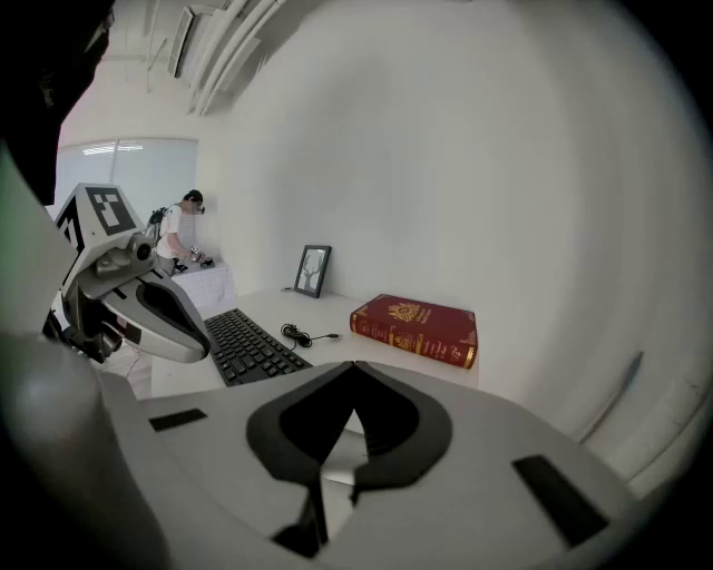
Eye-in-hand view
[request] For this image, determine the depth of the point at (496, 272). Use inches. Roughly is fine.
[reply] About 13 in
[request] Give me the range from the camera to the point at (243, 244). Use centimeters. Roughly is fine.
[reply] About 114 cm
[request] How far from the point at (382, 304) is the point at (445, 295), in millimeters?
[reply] About 173 mm
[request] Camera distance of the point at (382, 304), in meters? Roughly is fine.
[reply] About 0.44 m
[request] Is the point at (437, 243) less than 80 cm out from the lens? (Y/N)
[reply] Y
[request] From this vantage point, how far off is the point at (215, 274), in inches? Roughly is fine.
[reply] About 56 in
